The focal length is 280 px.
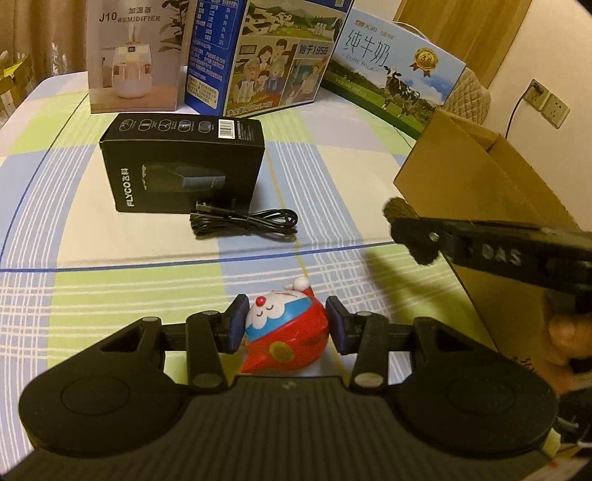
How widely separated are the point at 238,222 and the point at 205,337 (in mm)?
154

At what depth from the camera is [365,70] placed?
47.0cm

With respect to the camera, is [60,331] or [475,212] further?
[475,212]

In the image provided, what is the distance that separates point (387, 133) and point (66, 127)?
534 millimetres

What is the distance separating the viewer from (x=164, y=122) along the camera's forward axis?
18.6 cm

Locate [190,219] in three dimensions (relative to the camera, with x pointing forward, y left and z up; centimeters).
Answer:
(22.1, 8.2, 1.3)

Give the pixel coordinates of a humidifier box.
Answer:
(133, 56)

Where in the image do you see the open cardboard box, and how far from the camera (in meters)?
(492,192), 0.226 meters

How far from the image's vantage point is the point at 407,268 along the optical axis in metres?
0.272

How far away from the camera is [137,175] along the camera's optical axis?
19.0 cm

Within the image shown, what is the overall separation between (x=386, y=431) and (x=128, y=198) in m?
0.236

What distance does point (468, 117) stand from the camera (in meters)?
0.701

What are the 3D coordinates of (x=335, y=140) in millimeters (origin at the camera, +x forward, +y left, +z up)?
(397, -71, 144)

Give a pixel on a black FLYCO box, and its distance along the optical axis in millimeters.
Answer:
(181,167), 196 millimeters

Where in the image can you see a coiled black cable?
(244, 226)

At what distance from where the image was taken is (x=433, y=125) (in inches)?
11.19

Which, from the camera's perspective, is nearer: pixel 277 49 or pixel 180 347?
pixel 180 347

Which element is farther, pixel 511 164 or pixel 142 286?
pixel 511 164

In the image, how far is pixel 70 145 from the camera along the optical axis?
24.5 centimetres

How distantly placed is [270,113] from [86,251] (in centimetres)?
32.5

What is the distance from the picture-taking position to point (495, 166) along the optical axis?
0.217 meters
